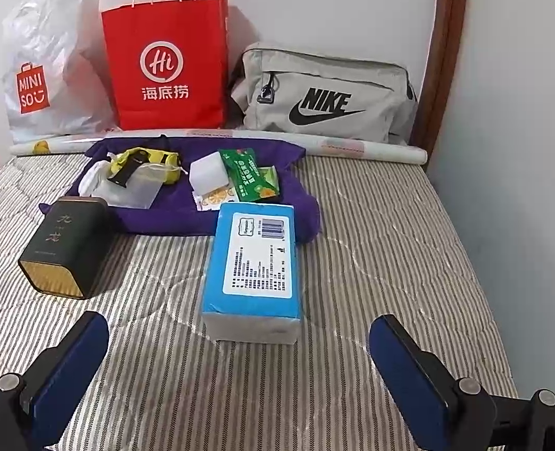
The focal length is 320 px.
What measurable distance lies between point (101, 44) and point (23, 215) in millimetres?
381

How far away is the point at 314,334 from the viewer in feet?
1.080

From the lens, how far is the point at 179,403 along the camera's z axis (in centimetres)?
25.8

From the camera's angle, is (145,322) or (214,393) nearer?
(214,393)

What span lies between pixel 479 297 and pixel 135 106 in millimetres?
698

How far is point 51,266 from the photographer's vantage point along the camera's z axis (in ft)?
0.924

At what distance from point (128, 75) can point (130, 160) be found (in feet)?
0.696

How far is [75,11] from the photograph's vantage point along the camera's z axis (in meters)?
0.421

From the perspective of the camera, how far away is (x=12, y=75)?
0.443 meters

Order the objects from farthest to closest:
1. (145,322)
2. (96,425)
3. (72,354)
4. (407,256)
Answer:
(407,256) > (145,322) > (96,425) > (72,354)

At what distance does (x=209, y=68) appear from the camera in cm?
54.3

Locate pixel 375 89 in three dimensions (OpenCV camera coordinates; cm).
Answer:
(19.6, -26.0, 56.7)

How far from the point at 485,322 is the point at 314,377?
25.1 centimetres

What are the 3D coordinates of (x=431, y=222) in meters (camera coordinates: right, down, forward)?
(0.256, -0.005, 0.492)

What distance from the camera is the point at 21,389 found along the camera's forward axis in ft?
0.179

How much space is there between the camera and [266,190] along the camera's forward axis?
0.438m

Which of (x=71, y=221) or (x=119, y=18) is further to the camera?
(x=119, y=18)

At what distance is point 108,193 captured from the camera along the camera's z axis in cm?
41.7

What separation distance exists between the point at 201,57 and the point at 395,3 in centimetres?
45.5

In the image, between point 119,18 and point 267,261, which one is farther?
point 119,18

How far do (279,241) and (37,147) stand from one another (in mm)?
559

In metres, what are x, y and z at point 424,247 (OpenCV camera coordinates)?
(0.221, 0.033, 0.447)

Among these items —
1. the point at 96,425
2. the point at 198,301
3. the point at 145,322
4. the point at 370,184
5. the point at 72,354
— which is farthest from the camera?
the point at 370,184
